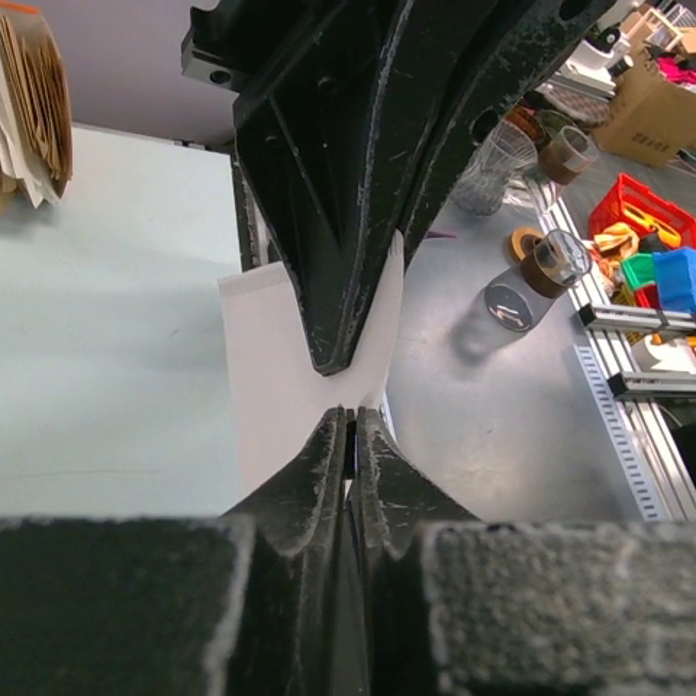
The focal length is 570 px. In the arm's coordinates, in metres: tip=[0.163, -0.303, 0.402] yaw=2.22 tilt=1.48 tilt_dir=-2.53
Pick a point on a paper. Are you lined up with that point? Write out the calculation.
Paper: at (283, 398)
Going straight down, the gripper lands at: (171, 627)
Error right in the image ≈ -0.007 m, after correcting for the viewing angle (in raw pixels, the point is right of the landing spot)
Error up in the image ≈ 0.028 m
Image right, in the arm's axes = (cos(yaw), sin(yaw)) = (cos(2.22), sin(2.22)) = (-0.605, 0.797)
Image up, in the arm's axes = (-sin(yaw), cos(yaw)) = (-0.797, -0.605)
Move = error right * image right + error up * image up = -0.007 * (-0.605, 0.797) + 0.028 * (-0.797, -0.605) = (-0.018, -0.023) m
Target = tip + move = (0.163, -0.303) + (-0.018, -0.023) = (0.145, -0.326) m
Distance to move = sqrt((-0.018)^2 + (-0.023)^2) = 0.029 m
Lined up (within 0.02 m)? 0.029 >= 0.02, so no
